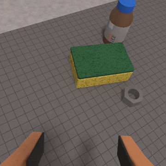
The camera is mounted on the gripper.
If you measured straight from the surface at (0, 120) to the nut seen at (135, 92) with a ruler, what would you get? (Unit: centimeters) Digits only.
22.6
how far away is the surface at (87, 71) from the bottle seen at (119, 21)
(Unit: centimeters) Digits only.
11.1
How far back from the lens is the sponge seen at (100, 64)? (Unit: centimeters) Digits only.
31.1
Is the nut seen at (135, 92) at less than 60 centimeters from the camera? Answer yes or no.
Yes
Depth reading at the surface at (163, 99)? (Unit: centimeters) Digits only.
33.5
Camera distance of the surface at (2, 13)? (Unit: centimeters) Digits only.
171.1
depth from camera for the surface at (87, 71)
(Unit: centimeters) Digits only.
30.0
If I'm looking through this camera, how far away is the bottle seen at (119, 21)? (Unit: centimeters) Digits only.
32.7
